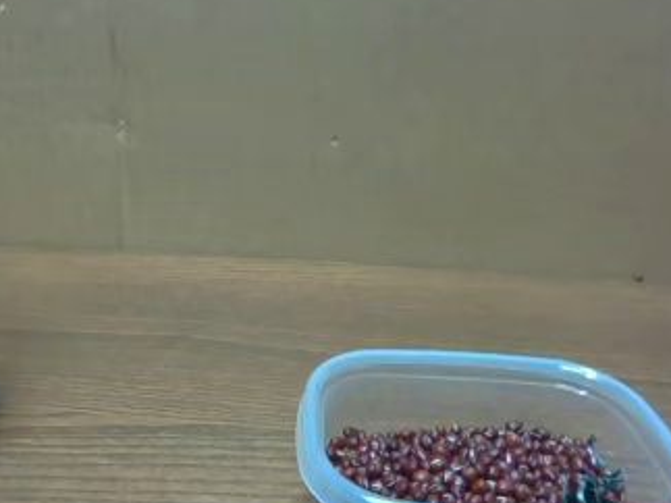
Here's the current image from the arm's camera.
I'd like the distance from the camera to the surface at (566,15). Measure in mm. Reply in plain English. Answer: Somewhere near 565 millimetres.
Camera-to-surface at (541,479) range? Measure in mm. Reply in plain English. Answer: 316 millimetres.
distance camera the surface at (3,36)
Measure in mm. Reply in plain English. Answer: That's 552 millimetres.
Which is closest to the camera between the surface at (269,242) and the surface at (350,377)? Reply in plain English. Answer: Looks like the surface at (350,377).
What depth does the camera see the surface at (462,102) at? Measure in mm. Reply in plain English. Answer: The surface at (462,102) sits about 589 millimetres away.
How much distance separates the camera from the surface at (391,65)? Measure in mm. Reply in plain English. Answer: Roughly 574 millimetres from the viewpoint.
How far is the surface at (391,65) away from the surface at (541,479)? Measure in mm. Reply in plain English. Answer: Looks like 366 millimetres.
